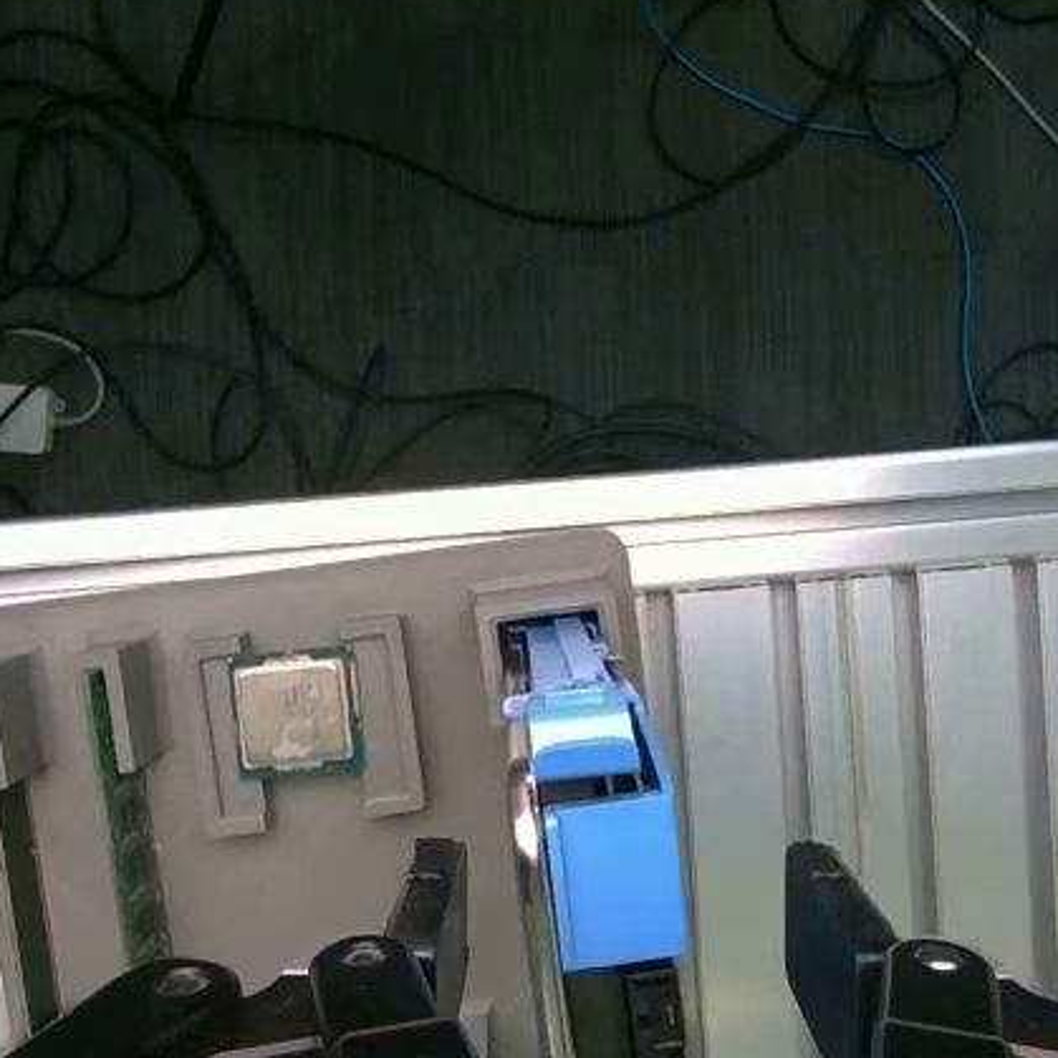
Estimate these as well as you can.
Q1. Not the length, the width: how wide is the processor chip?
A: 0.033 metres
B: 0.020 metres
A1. A

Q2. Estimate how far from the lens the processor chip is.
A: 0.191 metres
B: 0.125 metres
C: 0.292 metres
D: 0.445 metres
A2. C

